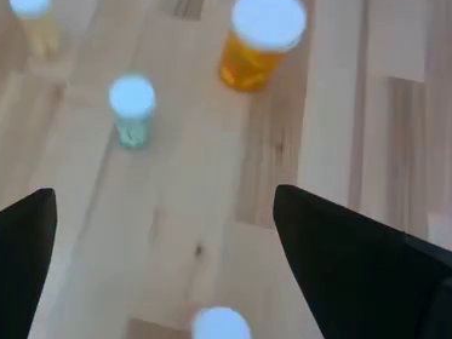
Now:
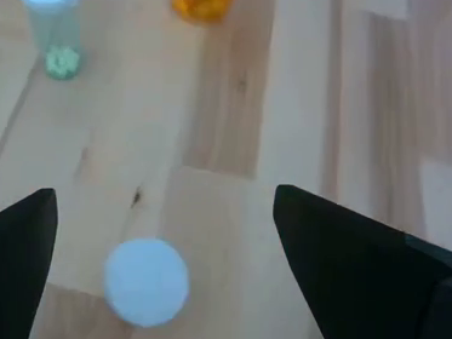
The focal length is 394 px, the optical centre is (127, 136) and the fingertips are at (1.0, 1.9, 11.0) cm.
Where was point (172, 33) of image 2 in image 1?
[221, 101]
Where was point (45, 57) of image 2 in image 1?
[119, 130]
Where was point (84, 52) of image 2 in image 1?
[150, 123]
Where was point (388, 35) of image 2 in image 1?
[406, 99]
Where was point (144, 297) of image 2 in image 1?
out of view
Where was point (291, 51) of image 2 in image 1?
[322, 115]
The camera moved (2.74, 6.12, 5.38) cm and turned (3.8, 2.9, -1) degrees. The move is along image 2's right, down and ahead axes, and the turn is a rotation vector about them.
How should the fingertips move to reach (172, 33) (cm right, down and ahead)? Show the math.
Match in image 1: (221, 101)
Lens distortion: small
Without the rotation = (221, 101) rotated by (-3.8, -2.9, 1) degrees = (200, 129)
Disparity in y = 129 - 33 = 96 px
Pixels from centre = 129 - 136 = -7 px
Depth = (focal length * move down - pixels from centre * move ahead) / disparity = (394 * 6.12 - (-7) * 5.38) / 96 = (2411.28 - (-37.66)) / 96 = 2448.94 / 96 = 25.5 cm
Right of the camera = (x - centre x) * depth / focal length = (172 - 127) * 25.5 / 394 = 2.9 cm
Down from the camera = (y - centre y) * depth / focal length = (33 - 136) * 25.5 / 394 = -6.7 cm
Offset = (right, down, depth) - fingertips = (2.9, -6.7, 25.5) - (1.0, 1.9, 11.0) = (1.9, -8.6, 14.5) cm
Between the fingers? no
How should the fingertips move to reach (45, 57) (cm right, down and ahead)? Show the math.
Match in image 1: (119, 130)
Lens distortion: small
Without the rotation = (119, 130) rotated by (-3.8, -2.9, 1) degrees = (99, 156)
Disparity in y = 156 - 57 = 99 px
Pixels from centre = 156 - 136 = 20 px
Depth = (focal length * move down - pixels from centre * move ahead) / disparity = (394 * 6.12 - 20 * 5.38) / 99 = (2411.28 - 107.6) / 99 = 2303.68 / 99 = 23.3 cm
Right of the camera = (x - centre x) * depth / focal length = (45 - 127) * 23.3 / 394 = -4.8 cm
Down from the camera = (y - centre y) * depth / focal length = (57 - 136) * 23.3 / 394 = -4.7 cm
Offset = (right, down, depth) - fingertips = (-4.8, -4.7, 23.3) - (1.0, 1.9, 11.0) = (-5.8, -6.6, 12.3) cm
Between the fingers? no
